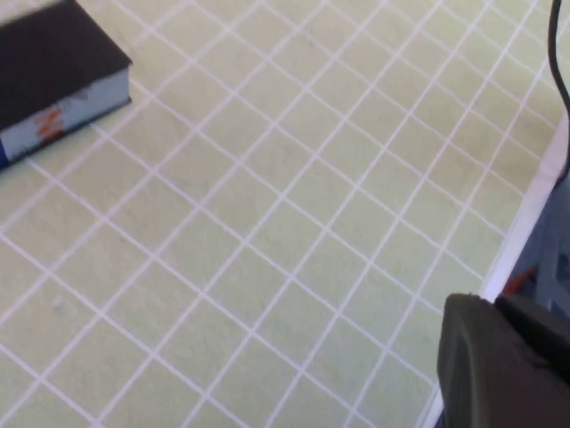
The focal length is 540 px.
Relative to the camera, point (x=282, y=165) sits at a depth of 40.1cm.
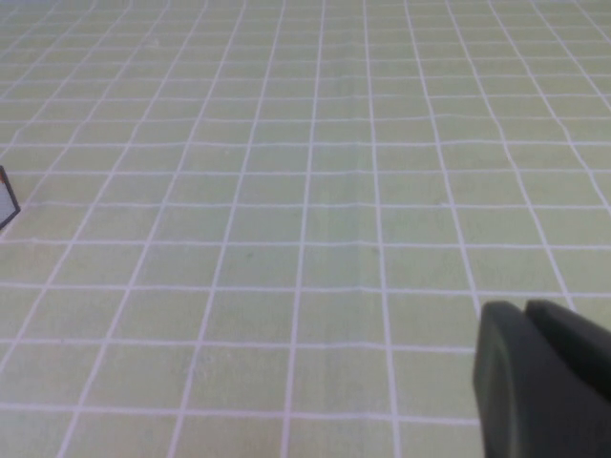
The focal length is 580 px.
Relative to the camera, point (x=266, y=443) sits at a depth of 26.7cm.
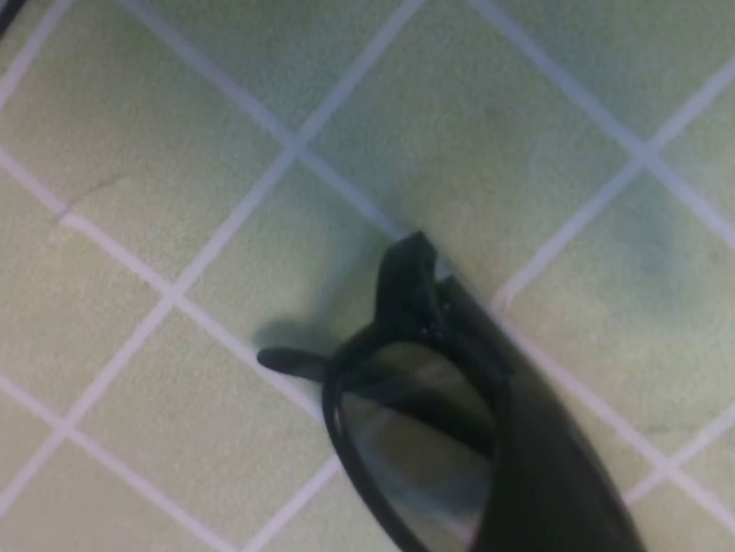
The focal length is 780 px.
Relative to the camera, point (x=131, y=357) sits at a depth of 16.4cm.
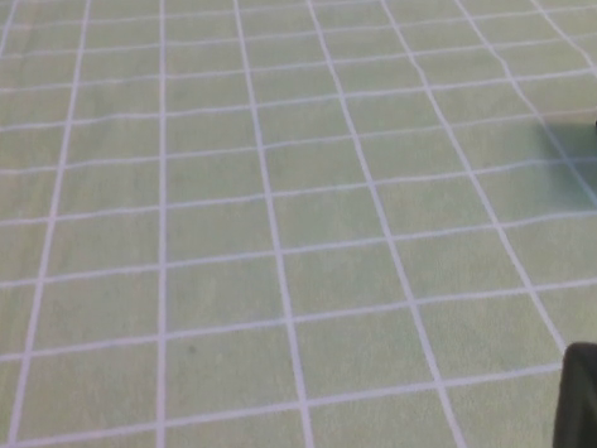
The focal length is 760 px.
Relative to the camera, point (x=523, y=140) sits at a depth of 38.0cm.
